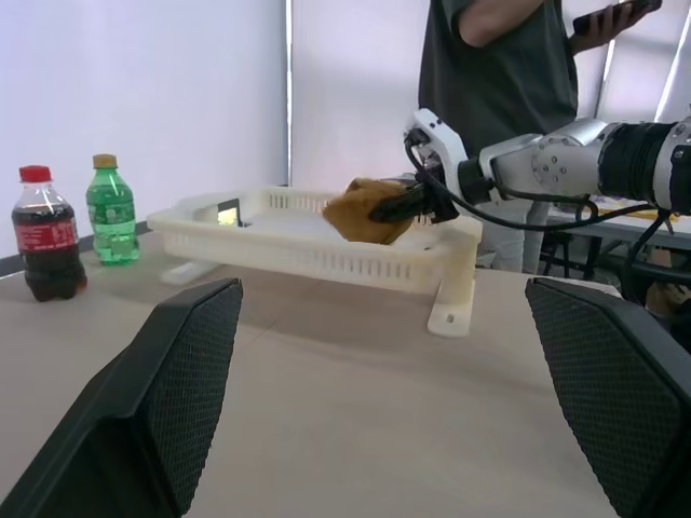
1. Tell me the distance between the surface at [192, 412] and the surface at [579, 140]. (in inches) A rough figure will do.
14
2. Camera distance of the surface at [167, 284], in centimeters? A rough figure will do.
54
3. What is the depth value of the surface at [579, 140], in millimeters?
330
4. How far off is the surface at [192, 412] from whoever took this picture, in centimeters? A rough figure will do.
7
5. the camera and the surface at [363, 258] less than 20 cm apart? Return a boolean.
false
